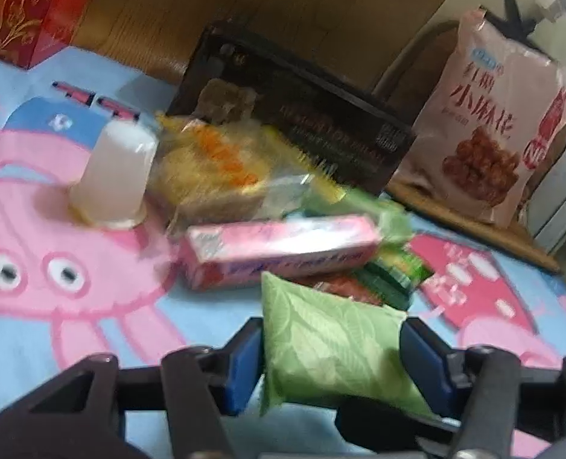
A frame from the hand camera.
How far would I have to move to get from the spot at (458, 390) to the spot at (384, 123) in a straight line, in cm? 29.7 centimeters.
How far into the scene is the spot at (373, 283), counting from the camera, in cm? 27.7 centimeters.
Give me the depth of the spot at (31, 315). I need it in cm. 15.5 centimeters.
